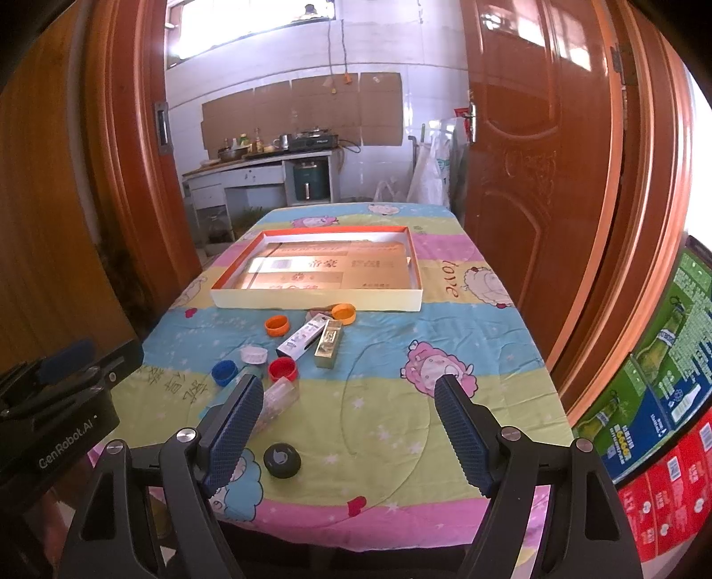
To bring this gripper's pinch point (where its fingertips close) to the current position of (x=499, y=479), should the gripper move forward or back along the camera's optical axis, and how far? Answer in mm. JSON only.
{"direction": "back", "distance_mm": 74}

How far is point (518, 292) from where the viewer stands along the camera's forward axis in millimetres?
751

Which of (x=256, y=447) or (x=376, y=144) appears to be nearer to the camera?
(x=256, y=447)

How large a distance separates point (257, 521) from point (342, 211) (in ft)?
2.324

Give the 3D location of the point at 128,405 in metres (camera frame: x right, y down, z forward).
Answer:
(-0.263, 0.119, 0.229)

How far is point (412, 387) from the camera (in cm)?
25.5

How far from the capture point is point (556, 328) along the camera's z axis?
55.1 centimetres

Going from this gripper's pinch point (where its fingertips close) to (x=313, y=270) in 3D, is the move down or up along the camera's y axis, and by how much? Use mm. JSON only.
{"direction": "up", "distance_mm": 92}

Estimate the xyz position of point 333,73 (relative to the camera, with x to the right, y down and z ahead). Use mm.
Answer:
(-143, -1855, 1625)

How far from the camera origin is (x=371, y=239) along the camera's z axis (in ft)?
1.741

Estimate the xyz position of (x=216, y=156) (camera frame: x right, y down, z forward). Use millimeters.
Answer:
(-1253, -1378, 2053)

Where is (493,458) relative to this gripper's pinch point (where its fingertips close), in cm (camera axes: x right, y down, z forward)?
(4.1, 0.9, -6.6)

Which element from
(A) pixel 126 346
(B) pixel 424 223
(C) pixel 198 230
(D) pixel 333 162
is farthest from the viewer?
(C) pixel 198 230

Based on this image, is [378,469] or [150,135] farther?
[150,135]

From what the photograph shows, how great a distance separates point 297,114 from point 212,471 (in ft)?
8.020

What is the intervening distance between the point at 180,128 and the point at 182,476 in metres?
3.017

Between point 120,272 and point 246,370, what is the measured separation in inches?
10.58

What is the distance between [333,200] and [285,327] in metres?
1.699

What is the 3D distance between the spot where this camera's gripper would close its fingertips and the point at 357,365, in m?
0.157

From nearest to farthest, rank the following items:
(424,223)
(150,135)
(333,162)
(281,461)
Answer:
(281,461)
(150,135)
(424,223)
(333,162)

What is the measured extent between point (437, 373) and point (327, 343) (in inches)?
4.72

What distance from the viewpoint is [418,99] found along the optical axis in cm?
171.3

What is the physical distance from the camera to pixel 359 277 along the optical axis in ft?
1.372

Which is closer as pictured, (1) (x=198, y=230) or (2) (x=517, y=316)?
(2) (x=517, y=316)

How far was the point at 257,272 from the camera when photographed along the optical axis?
450 millimetres

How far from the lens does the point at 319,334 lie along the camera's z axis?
31.9 cm

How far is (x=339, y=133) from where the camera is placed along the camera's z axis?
1.931 meters
